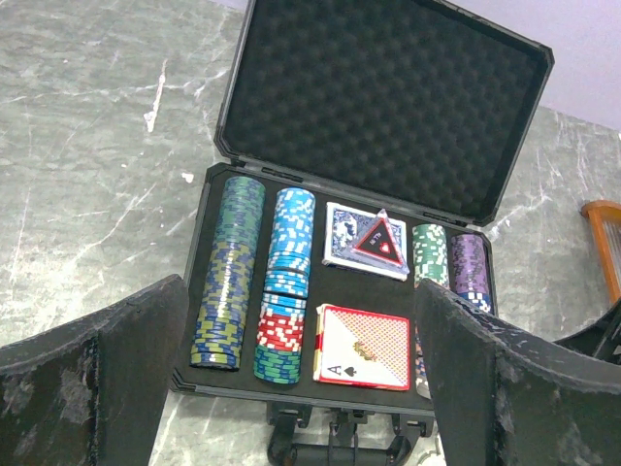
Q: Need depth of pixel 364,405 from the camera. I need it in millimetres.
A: Estimated at 362 mm.
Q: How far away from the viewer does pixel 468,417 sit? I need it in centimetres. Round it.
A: Depth: 10 cm.
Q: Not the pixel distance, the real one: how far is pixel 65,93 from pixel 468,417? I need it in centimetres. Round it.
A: Looks like 48 cm.
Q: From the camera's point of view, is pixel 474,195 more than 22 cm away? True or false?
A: true
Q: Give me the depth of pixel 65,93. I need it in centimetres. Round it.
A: Estimated at 43 cm.
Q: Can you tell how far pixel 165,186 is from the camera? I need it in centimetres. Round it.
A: The camera is 43 cm from pixel 165,186.
